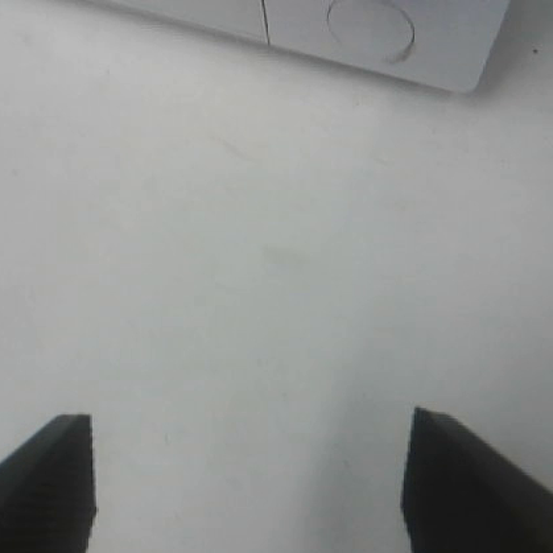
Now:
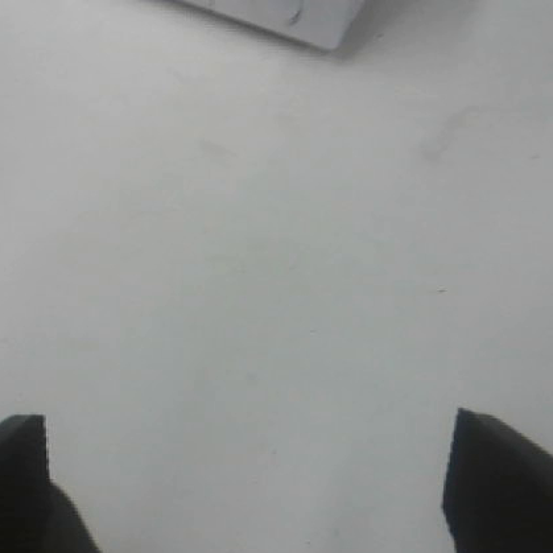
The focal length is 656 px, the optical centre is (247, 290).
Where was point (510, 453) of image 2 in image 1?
on the gripper
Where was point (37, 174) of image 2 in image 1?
[70, 297]
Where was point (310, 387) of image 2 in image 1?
out of view
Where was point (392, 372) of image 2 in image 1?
out of view
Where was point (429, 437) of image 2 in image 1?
out of view
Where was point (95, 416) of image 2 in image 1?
out of view
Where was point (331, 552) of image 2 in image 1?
out of view
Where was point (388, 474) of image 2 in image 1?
out of view
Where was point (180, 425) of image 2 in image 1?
out of view
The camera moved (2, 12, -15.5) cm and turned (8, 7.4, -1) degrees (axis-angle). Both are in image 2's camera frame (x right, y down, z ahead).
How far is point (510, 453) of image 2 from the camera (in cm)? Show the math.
Same point in image 1: it moves with the camera, so can't triangulate
Depth ≈ 9.9 cm
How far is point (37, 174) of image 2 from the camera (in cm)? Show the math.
Same point in image 1: (70, 297)
Lens distortion: small
Corrected for the turn = (70, 297) rotated by (-8, -7.4, 1) degrees = (-28, 388)
Disparity in y = 388 − 174 = 214 px
Pixels from centre = 388 − 290 = 98 px
Depth = (focal length × move down − pixels from centre × move ahead) / disparity = (656 × 12 − 98 × (-15.5)) / 214 = (7872 − (-1519)) / 214 = 9391 / 214 = 43.9 cm
